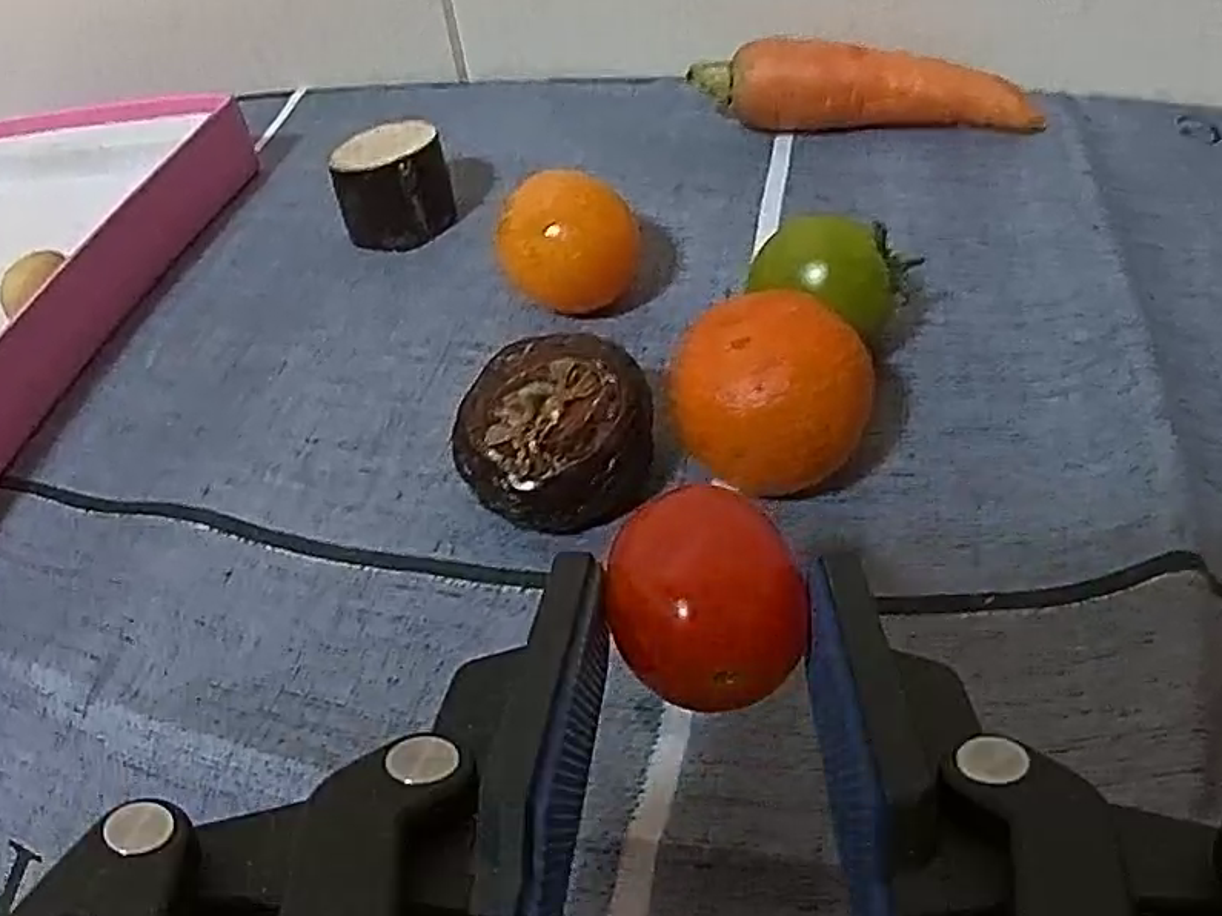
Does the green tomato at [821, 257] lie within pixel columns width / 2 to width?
Yes.
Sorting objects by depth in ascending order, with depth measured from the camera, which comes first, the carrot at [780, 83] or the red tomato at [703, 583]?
The red tomato.
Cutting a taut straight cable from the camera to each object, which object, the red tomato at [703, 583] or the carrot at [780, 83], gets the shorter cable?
The red tomato.
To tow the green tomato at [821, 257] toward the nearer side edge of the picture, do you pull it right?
Yes.
